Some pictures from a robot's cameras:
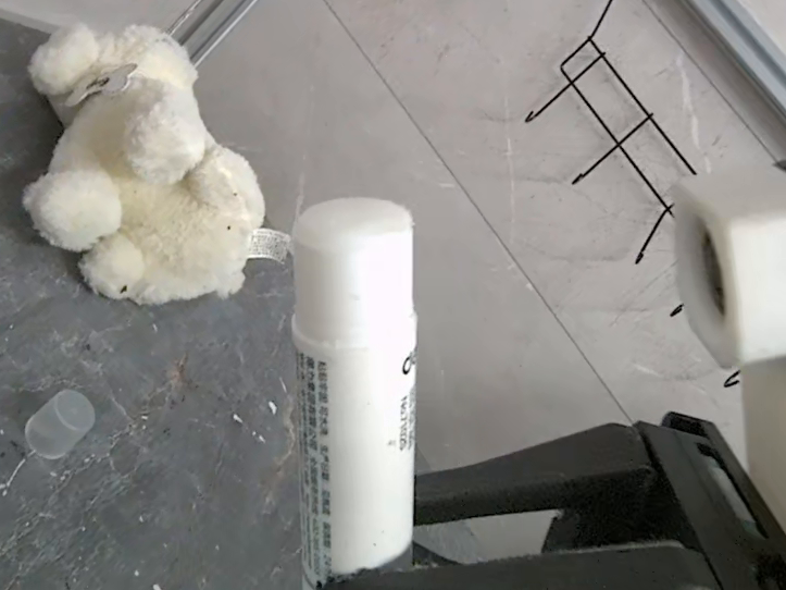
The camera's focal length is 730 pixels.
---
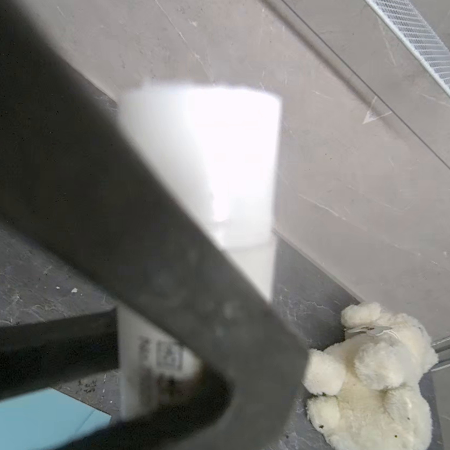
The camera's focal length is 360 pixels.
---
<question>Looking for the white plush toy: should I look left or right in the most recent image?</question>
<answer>right</answer>
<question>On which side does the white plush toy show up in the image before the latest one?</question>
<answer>left</answer>
